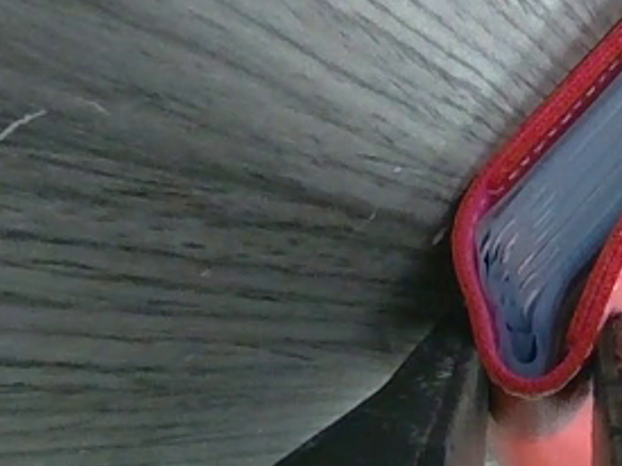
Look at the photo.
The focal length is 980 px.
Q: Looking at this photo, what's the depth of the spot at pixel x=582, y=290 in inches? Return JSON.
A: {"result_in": 5.0}
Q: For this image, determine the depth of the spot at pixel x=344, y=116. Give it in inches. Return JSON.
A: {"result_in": 4.1}
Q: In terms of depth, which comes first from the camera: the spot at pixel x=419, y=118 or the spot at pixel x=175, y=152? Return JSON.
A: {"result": "spot at pixel x=175, y=152"}
